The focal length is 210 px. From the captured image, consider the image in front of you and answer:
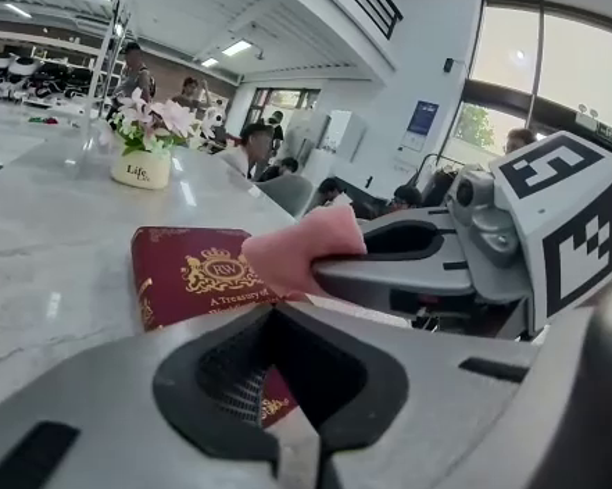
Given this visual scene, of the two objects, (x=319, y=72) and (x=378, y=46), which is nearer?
(x=378, y=46)

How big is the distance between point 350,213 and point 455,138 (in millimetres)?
3354

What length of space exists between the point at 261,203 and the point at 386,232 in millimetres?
485

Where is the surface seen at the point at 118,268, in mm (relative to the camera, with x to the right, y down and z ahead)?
(-206, 38, 183)

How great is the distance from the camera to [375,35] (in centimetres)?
192.8

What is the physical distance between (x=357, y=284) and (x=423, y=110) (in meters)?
3.206

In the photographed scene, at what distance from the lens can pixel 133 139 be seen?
26.8cm

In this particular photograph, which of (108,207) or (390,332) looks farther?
(108,207)

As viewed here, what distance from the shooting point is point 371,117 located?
2.819 meters

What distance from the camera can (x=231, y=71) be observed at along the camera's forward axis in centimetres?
398.2

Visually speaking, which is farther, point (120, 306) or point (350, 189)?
point (350, 189)

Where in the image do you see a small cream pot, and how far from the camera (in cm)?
[140, 171], 31.4 cm

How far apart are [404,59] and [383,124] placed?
3.709 ft

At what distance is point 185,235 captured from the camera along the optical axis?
22.6cm

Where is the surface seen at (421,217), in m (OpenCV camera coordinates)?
(0.091, -0.018, 0.160)

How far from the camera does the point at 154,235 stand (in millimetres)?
196

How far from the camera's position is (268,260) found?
167 millimetres

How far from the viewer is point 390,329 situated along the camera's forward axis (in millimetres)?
84
